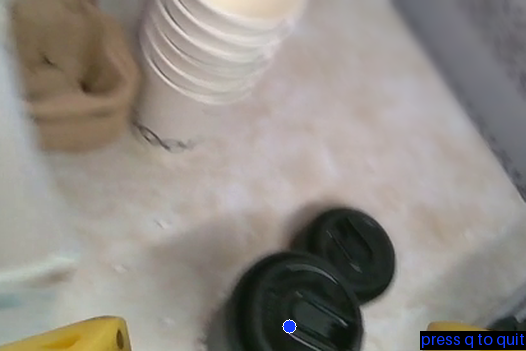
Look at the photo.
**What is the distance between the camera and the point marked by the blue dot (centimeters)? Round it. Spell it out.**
Twenty-eight centimetres

